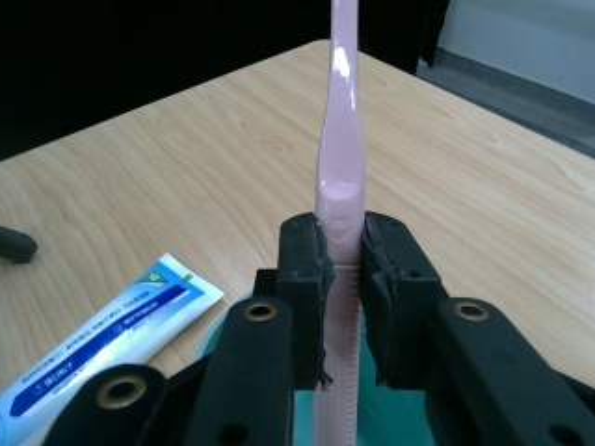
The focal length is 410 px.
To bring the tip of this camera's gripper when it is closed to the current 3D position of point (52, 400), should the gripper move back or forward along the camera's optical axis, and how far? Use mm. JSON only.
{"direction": "forward", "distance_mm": 94}

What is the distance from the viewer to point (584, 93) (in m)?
1.344

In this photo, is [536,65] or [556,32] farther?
[536,65]

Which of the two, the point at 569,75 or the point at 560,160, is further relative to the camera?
the point at 569,75

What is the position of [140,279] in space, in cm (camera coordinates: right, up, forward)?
(-10.5, -3.8, 27.1)

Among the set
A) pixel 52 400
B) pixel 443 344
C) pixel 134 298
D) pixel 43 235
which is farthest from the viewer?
pixel 43 235

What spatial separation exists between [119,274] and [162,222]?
2.13 inches

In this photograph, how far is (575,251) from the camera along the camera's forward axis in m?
0.283

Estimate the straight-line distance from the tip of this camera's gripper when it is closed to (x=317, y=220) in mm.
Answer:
17

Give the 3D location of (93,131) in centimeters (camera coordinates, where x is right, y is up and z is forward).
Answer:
(-21.3, 9.6, 42.5)

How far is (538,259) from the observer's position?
28.0 cm

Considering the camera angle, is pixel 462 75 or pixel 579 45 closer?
pixel 579 45

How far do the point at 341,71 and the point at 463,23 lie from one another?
5.628 ft

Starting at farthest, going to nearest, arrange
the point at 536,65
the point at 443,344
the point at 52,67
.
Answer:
1. the point at 536,65
2. the point at 52,67
3. the point at 443,344

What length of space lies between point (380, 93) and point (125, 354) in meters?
0.357

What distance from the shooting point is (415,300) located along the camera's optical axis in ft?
0.245

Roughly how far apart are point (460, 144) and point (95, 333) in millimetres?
332

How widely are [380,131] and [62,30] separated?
1.719 ft

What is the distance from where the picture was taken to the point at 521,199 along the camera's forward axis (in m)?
0.320

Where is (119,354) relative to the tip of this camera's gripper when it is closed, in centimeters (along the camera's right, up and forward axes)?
(-11.1, -6.7, 11.6)

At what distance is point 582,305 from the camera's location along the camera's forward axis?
0.831 ft

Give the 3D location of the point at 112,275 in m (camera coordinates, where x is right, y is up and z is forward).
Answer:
(-0.133, -0.038, 0.292)

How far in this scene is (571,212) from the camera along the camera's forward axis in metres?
0.307

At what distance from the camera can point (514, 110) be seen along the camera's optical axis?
1483 millimetres

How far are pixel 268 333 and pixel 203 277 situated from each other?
0.757 feet

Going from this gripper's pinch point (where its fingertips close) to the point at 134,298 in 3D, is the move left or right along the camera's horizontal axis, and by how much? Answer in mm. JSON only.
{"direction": "left", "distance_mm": 113}

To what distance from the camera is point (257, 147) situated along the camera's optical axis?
387 mm
